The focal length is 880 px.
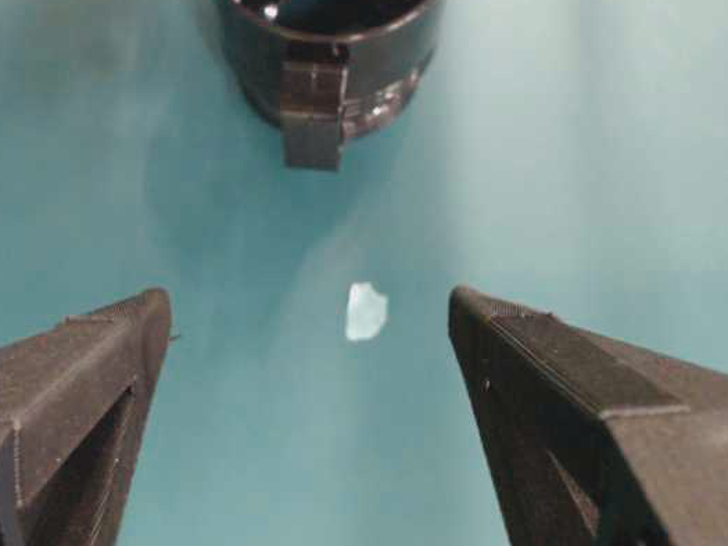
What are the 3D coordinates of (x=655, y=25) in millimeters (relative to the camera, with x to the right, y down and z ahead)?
(102, -87, 313)

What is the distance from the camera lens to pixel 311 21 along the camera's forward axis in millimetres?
281

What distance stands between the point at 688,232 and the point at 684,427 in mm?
215

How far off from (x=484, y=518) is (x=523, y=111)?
13.4 cm

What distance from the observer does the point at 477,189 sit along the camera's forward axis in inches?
11.38

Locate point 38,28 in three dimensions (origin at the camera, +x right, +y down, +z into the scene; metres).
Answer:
(-0.114, -0.086, 0.302)

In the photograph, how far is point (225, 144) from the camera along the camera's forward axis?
11.43 inches

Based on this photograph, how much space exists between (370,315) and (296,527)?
0.219 feet

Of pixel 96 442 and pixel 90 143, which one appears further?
pixel 90 143

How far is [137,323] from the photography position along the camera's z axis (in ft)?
0.415

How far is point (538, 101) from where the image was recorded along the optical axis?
0.301m

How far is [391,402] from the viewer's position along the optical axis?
264 mm

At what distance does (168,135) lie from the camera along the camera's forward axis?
0.291 metres

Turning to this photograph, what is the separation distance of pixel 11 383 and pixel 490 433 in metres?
0.076

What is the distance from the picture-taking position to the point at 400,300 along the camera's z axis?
0.275 metres

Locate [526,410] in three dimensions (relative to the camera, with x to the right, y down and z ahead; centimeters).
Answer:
(2.1, 1.8, 11.4)

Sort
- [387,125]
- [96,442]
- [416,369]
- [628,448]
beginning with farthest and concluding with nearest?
[387,125]
[416,369]
[96,442]
[628,448]

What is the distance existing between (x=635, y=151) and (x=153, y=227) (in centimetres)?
16.0

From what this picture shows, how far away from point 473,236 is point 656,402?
0.638 feet

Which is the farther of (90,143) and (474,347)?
(90,143)

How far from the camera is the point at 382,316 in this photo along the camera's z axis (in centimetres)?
27.3

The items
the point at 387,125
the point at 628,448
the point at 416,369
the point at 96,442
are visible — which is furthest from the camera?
the point at 387,125
